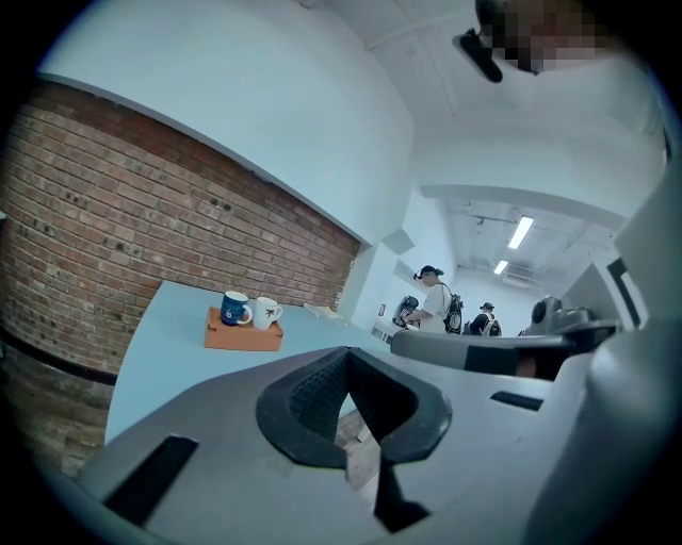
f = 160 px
Operator: Which one is deeper in the image, the surface at (435, 174) or the surface at (215, 319)?
Robot: The surface at (435, 174).
Operator: Which one is deeper in the image, the surface at (408, 190) or the surface at (427, 259)?
Robot: The surface at (427, 259).
Operator: Which one is deeper in the image, the surface at (246, 223) or the surface at (357, 328)?
Robot: The surface at (357, 328).
